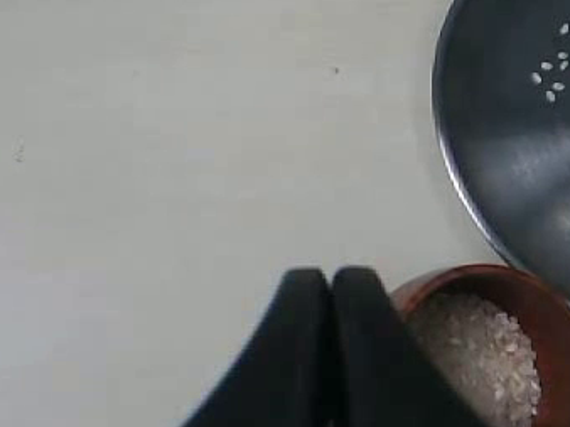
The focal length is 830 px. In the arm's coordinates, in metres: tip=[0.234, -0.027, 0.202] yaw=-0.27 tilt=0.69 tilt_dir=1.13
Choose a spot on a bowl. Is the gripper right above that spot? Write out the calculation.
Bowl: at (564, 426)
Spot straight below the gripper: (245, 365)
Error right in the image ≈ 0.102 m
Error up in the image ≈ -0.019 m
Image right, in the arm's axes = (cos(yaw), sin(yaw)) = (cos(-0.27), sin(-0.27)) = (0.964, -0.267)
Image up, in the arm's axes = (-sin(yaw), cos(yaw)) = (0.267, 0.964)
Move = error right × image right + error up × image up = 0.102 × (0.964, -0.267) + (-0.019) × (0.267, 0.964) = (0.093, -0.046) m
New position = tip + move = (0.234, -0.027) + (0.093, -0.046) = (0.327, -0.073) m
Distance to move = √(0.093² + (-0.046)²) = 0.104 m
Lined up (within 0.02 m)? 0.104 ≥ 0.02, so no
